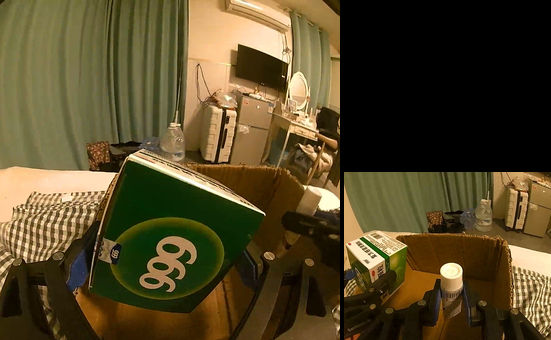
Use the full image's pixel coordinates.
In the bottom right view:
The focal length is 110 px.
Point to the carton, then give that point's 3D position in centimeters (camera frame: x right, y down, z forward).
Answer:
(452, 249), at (1.0, -1.3, 23.0)

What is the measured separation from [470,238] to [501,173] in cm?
173.8

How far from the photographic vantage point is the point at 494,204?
1.570m

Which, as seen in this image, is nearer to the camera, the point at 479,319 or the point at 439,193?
the point at 479,319

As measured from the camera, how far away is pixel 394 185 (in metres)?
0.852

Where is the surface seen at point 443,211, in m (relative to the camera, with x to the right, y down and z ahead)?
(-0.085, -0.875, 1.981)

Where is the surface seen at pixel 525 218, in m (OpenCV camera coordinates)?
(1.091, -0.531, 1.139)

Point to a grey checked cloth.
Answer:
(548, 294)

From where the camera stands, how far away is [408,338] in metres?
0.044

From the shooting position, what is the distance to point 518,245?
1.188 meters

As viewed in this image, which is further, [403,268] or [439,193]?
[439,193]

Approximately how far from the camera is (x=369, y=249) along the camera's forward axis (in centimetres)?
11.9

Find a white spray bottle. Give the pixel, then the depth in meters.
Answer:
[451, 277], 0.092 meters

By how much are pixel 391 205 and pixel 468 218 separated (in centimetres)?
104.0

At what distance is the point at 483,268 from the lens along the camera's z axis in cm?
23.4

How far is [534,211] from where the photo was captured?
0.981 metres

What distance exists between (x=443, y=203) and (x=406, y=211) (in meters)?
0.982

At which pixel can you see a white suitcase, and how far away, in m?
[515, 209], 1.116 m

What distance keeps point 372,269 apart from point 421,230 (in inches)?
57.46

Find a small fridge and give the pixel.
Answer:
[539, 208]

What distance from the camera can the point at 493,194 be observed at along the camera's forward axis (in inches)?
56.71

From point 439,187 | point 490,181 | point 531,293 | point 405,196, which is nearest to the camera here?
point 531,293

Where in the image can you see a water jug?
(483, 216)
